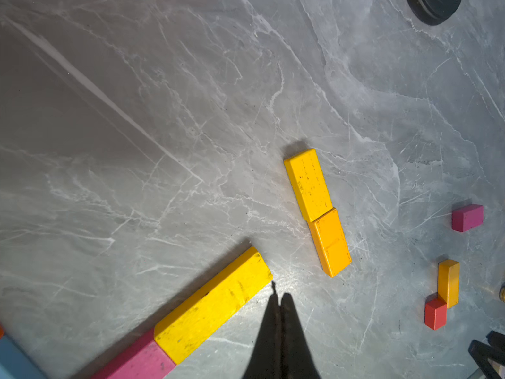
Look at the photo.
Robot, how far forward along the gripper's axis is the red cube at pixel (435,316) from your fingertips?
The red cube at pixel (435,316) is 13.5 cm ahead.
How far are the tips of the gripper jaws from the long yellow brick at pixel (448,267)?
Something like 34.1 cm.
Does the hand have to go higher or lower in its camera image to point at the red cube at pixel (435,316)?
I'd say down.
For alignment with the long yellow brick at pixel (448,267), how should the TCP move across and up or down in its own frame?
To center the long yellow brick at pixel (448,267) on the tool axis, the gripper moves 24.7 cm to the right and 16.1 cm down.
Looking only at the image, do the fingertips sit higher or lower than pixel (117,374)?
The fingertips are higher in the image.
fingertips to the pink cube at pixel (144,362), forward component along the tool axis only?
1.9 cm along the approach axis.
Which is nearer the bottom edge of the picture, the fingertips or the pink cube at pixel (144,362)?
The pink cube at pixel (144,362) is nearer the bottom of the picture than the fingertips.
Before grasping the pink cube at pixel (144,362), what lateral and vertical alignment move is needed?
Translate 9.6 cm to the left and 8.4 cm down.
